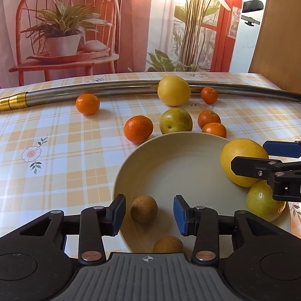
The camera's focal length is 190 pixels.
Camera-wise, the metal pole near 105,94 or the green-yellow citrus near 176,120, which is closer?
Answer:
Of the green-yellow citrus near 176,120 and the metal pole near 105,94, the one nearer the lens is the green-yellow citrus.
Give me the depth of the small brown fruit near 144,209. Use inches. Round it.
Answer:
The distance from the camera to the small brown fruit near 144,209 is 7 in.
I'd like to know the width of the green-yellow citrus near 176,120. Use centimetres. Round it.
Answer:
The physical width of the green-yellow citrus near 176,120 comes out to 4 cm.
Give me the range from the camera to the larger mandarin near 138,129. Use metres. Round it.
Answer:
Measured from the camera, the larger mandarin near 138,129 is 0.25 m away.
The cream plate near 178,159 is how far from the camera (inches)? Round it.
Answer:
In camera coordinates, the cream plate near 178,159 has a depth of 9 in.
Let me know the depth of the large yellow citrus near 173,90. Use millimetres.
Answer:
Looking through the camera, the large yellow citrus near 173,90 is about 316 mm away.
